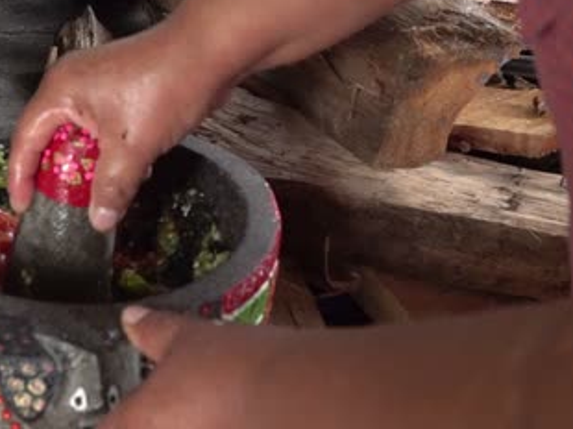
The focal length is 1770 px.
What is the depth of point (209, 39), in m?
1.193
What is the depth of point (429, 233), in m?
1.625
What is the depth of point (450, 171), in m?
1.676
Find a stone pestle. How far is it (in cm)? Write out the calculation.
Position in the image: (63, 228)
Opposite edges: (58, 300), (69, 124)
Apparent size = √((69 - 58)² + (300 - 124)²) = 176 px
True size ≈ 12.2 cm
Distance from the camera = focal length · true size / apparent size = 1770 · 12.2 / 176 = 122.7 cm
